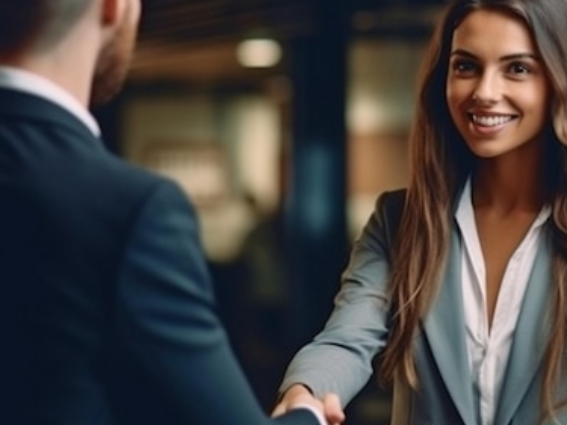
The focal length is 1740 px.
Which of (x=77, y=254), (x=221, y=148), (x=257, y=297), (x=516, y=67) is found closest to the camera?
(x=77, y=254)

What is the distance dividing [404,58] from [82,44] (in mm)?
9694

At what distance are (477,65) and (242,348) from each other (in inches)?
384

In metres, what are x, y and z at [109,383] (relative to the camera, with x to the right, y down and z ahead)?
(-0.18, 0.17, 1.79)

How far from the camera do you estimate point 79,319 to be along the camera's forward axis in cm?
175

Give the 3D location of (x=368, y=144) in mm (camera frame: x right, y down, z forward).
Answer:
(542, -436, 11149)

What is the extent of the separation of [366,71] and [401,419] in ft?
29.1

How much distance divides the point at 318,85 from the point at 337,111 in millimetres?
170

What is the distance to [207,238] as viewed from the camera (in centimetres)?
1466

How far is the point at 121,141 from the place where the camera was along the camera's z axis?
14216 millimetres

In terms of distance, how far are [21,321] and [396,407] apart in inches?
37.5

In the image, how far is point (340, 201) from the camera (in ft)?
30.0

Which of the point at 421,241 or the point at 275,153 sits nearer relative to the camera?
the point at 421,241

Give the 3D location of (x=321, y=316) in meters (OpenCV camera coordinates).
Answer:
(0.19, 0.54, 8.96)

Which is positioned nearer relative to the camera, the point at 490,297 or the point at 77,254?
the point at 77,254

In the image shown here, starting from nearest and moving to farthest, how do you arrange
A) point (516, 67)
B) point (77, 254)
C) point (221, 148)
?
point (77, 254)
point (516, 67)
point (221, 148)

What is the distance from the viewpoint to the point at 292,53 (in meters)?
9.21

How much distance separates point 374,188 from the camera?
10.7 metres

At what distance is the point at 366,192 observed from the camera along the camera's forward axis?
10.7 meters

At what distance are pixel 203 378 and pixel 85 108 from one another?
0.32 m

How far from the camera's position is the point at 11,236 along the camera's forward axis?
1.76 metres

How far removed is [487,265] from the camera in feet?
8.48

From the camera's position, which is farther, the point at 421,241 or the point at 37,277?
the point at 421,241
